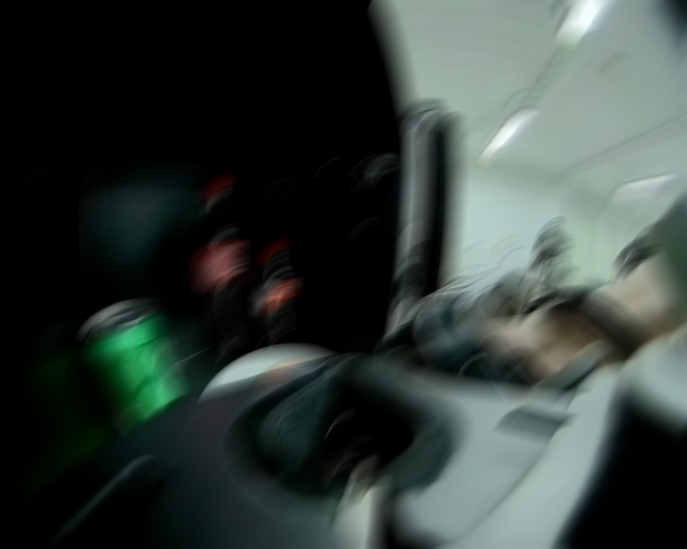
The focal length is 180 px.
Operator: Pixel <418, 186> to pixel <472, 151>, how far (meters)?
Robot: 1.37
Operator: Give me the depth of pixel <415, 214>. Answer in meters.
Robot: 3.70
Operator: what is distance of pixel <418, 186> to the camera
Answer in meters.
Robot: 3.63
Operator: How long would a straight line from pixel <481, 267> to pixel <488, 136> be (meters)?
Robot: 2.48
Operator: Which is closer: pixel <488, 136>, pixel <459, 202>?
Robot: pixel <488, 136>
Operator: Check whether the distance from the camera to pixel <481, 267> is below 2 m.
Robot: nope
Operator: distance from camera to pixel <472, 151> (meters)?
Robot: 2.92
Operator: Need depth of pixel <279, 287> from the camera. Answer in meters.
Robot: 0.28
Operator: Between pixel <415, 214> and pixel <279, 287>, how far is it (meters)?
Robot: 4.00
